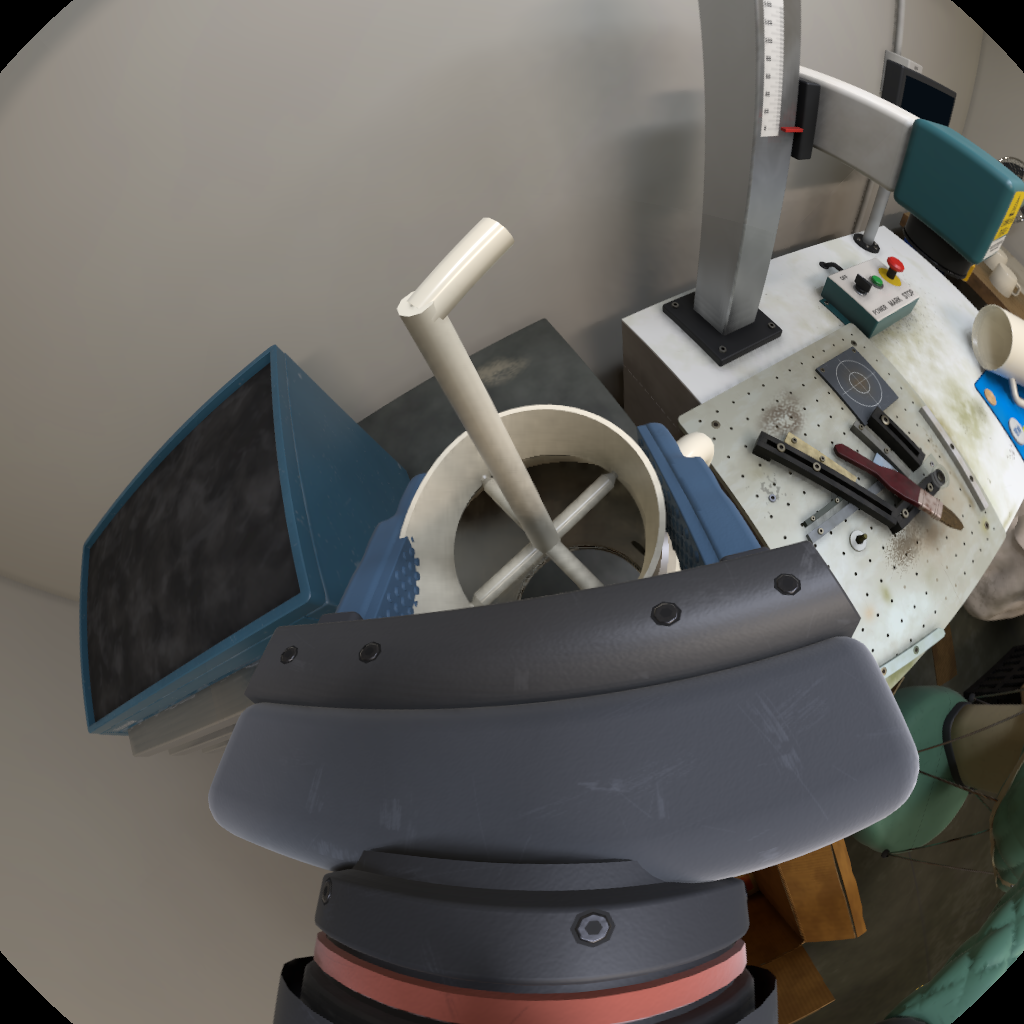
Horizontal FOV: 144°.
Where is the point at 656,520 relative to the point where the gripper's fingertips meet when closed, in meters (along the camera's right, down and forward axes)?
(0.030, 0.018, -0.045)

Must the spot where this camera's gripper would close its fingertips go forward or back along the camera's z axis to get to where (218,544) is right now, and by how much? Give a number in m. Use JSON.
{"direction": "forward", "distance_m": 0.115}

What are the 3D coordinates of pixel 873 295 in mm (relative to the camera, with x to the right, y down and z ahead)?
(614, -368, 424)

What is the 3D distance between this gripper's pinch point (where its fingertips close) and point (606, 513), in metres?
0.14

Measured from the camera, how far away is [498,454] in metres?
0.07

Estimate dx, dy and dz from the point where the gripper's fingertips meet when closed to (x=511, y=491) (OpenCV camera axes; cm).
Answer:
(-1.0, 1.1, -6.3)

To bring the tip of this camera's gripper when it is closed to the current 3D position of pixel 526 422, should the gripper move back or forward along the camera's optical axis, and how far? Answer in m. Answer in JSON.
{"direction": "back", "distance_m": 0.022}

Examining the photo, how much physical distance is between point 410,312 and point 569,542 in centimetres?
32.7

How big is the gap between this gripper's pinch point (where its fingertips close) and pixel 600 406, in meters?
0.44

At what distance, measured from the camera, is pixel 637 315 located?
1.857 ft

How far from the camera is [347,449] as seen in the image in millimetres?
398

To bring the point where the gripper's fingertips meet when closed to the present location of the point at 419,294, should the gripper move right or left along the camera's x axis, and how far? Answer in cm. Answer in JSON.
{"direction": "left", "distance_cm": 2.1}

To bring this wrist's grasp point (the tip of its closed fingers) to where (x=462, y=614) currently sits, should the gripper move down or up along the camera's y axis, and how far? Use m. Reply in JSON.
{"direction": "down", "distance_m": 0.033}

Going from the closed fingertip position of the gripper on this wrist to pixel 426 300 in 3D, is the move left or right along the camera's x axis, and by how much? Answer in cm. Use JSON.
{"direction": "left", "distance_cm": 2.0}

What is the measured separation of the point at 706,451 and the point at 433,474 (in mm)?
145

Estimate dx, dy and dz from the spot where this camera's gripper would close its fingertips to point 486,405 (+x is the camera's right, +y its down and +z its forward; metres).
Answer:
(-0.014, -0.001, -0.089)

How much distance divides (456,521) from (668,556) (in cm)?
7.6

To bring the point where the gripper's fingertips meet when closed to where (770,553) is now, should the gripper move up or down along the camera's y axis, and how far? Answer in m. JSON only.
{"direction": "down", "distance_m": 0.023}

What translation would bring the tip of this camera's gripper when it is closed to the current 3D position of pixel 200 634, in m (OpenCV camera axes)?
(-0.253, 0.111, 0.091)

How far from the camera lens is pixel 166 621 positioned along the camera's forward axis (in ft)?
0.85
